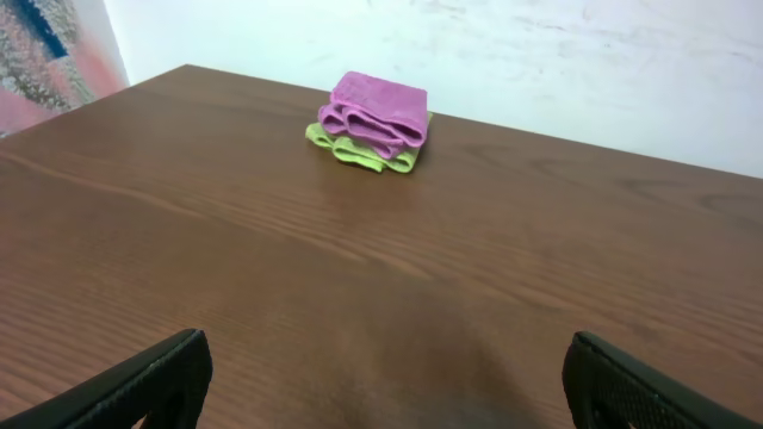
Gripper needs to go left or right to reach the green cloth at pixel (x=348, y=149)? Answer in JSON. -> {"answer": "left"}
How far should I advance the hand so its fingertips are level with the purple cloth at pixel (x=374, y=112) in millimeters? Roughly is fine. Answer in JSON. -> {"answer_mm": 367}
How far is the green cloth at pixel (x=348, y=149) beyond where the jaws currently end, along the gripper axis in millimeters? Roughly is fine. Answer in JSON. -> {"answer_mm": 364}
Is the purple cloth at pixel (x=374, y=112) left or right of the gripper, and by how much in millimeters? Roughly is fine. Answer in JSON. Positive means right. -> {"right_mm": -11}
